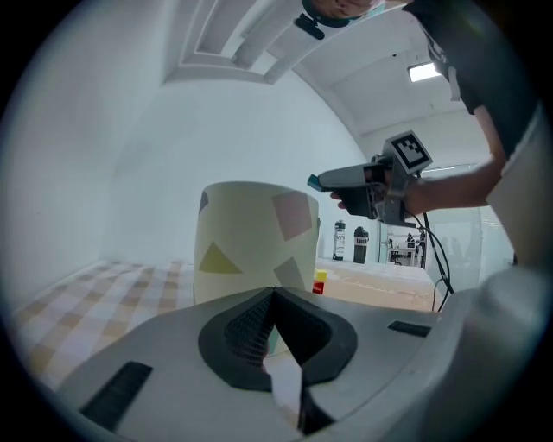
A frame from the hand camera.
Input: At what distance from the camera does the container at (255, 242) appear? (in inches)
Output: Looks like 4.5 inches.
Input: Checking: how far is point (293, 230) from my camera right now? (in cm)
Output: About 12.7 centimetres.
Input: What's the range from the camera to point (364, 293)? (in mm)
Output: 277 millimetres.
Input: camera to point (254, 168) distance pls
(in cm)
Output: Somewhere near 55.3 centimetres.
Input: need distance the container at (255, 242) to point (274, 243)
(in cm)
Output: Roughly 1.7 centimetres in a straight line.
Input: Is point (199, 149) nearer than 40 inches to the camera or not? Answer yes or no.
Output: Yes.
